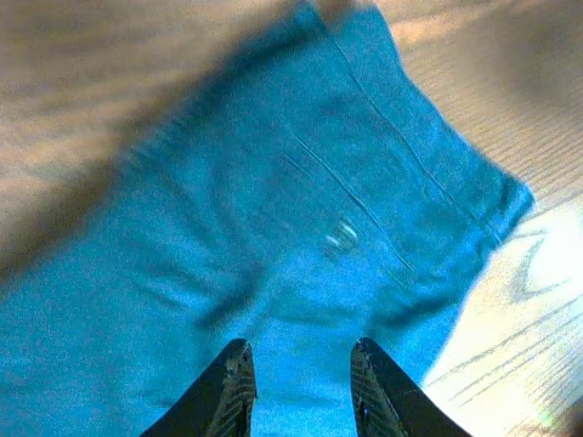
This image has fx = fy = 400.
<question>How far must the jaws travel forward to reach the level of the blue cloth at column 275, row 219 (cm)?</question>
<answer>That'd be 15.6cm.</answer>
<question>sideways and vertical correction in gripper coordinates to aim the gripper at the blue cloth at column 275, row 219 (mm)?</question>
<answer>The sideways and vertical offset from the gripper's axis to the blue cloth at column 275, row 219 is 17mm to the left and 39mm down.</answer>
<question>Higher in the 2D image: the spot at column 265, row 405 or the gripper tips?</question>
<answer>In the 2D image, the gripper tips appear higher than the spot at column 265, row 405.</answer>
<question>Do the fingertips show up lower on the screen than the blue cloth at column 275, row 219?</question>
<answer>Yes.</answer>
